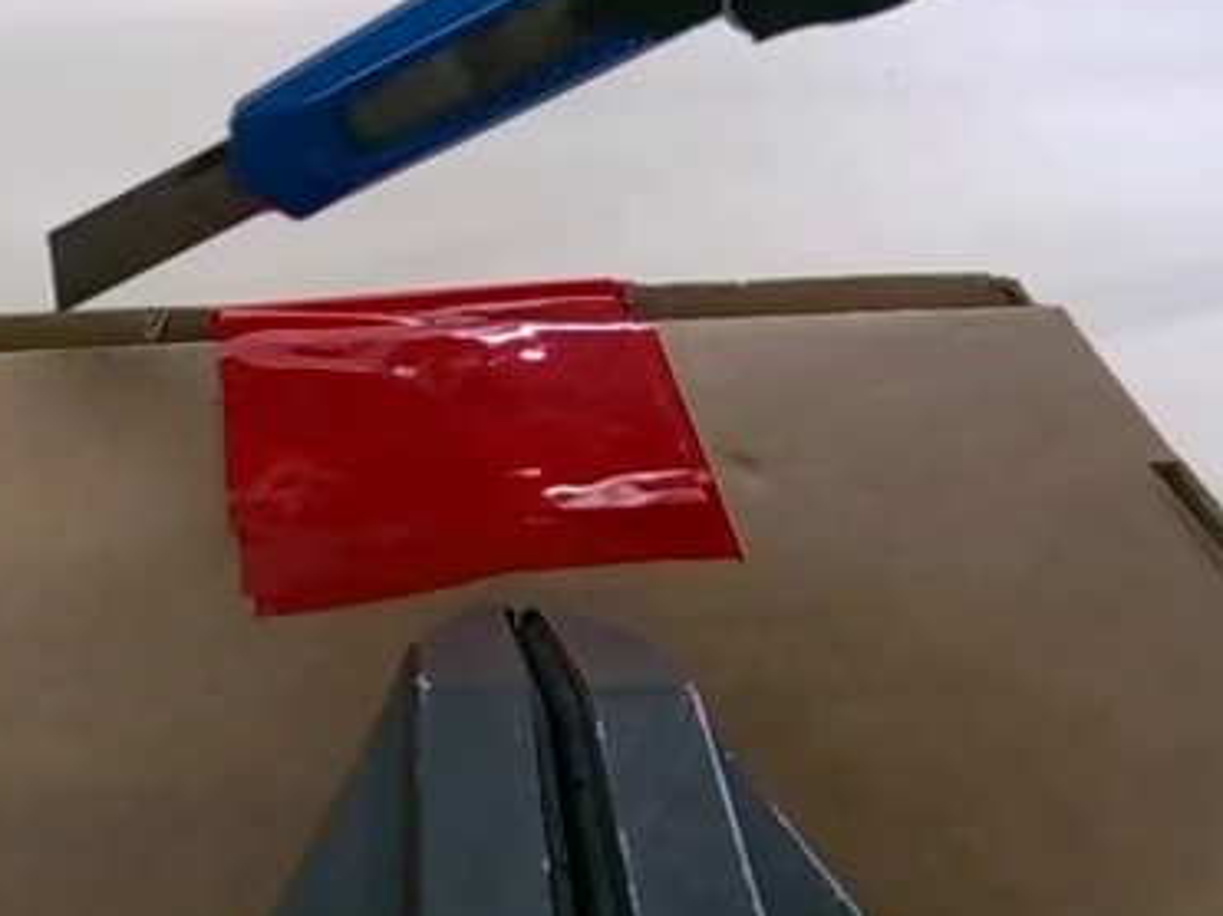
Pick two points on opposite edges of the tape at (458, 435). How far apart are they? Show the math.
Physical span ≈ 5.1 cm
Endpoints: (225, 465), (686, 407)
Span in the image = sqrt((686 - 225)^2 + (465 - 407)^2) = 465 px
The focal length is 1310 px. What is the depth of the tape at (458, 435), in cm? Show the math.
Depth = focal length * physical span / span in the image = 1310 * 5.1 / 465 = 14.4 cm
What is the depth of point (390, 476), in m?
0.135
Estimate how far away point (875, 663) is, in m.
0.120
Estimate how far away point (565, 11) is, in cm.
12.6
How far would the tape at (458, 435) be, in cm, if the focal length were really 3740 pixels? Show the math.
Depth = focal length * physical span / span in the image = 3740 * 5.1 / 465 = 41.0 cm
